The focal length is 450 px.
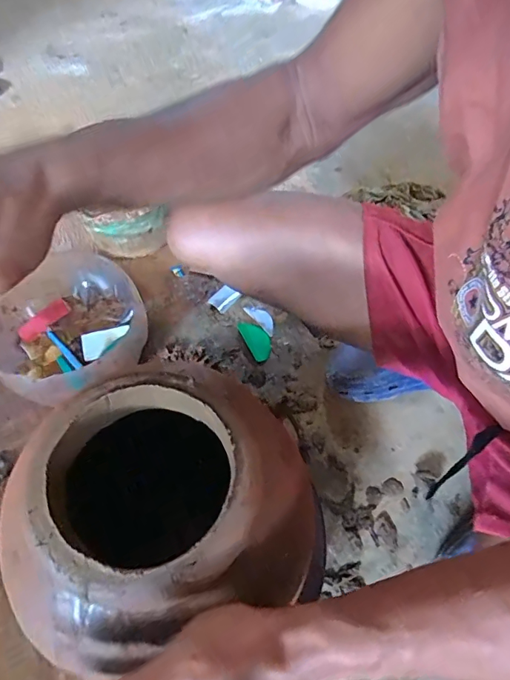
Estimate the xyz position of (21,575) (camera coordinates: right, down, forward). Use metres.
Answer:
(-0.155, 0.157, 0.298)

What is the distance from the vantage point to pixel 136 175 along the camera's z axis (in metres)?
0.294

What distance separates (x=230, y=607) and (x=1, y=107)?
1.360m

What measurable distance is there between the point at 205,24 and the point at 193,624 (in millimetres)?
1610

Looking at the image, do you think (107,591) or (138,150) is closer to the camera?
(107,591)

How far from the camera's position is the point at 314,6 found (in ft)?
4.594

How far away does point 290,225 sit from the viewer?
0.501 meters

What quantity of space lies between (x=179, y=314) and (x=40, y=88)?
2.830ft

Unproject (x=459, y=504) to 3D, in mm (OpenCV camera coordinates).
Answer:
(307, 247, 676)

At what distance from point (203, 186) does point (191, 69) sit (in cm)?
109.0

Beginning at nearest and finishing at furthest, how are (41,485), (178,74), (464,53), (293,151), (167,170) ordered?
(464,53), (41,485), (167,170), (293,151), (178,74)

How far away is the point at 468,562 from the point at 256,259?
35.7cm

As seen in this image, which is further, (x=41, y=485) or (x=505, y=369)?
(x=505, y=369)

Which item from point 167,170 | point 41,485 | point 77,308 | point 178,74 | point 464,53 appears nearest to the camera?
point 464,53

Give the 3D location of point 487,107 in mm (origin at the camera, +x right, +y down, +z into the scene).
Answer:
(130, -131, 252)

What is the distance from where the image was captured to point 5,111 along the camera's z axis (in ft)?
3.852

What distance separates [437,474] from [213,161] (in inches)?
22.54

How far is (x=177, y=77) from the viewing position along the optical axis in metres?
1.201

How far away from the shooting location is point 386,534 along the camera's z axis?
0.640 meters

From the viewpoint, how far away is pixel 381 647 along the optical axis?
0.826 ft

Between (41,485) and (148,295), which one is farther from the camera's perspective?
(148,295)

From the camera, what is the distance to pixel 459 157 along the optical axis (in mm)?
284

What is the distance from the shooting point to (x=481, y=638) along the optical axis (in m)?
0.254
